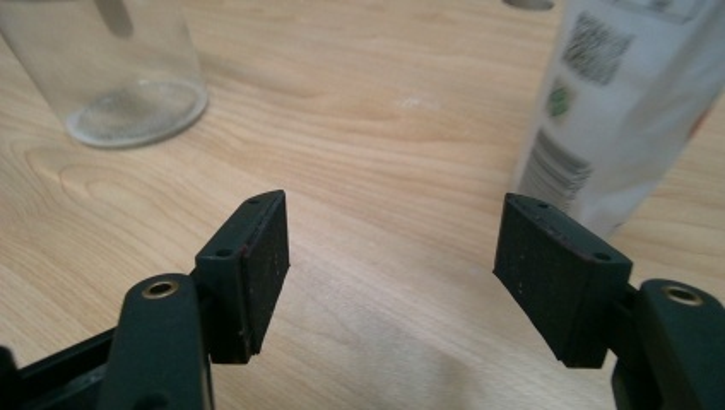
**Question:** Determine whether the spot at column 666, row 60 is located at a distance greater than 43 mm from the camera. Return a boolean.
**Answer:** True

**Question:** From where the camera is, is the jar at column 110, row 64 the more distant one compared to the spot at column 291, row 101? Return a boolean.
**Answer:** False

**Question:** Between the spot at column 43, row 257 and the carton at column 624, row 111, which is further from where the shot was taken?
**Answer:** spot at column 43, row 257

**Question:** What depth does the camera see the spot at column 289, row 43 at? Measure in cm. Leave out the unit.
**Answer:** 29.1

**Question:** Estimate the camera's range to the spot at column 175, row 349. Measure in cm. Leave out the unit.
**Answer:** 5.3

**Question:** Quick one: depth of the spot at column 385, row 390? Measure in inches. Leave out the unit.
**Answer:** 4.5

